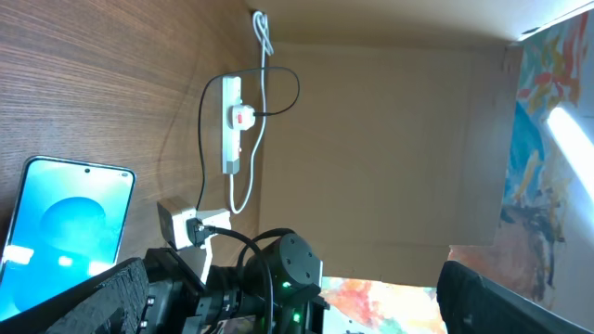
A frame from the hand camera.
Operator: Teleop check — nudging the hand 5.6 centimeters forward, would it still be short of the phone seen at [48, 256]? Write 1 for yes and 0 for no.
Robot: 1
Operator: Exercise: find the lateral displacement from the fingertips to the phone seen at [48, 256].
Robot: 0.186 meters left, roughly.
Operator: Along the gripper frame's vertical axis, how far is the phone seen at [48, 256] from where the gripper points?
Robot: You'd move 0.085 meters down.
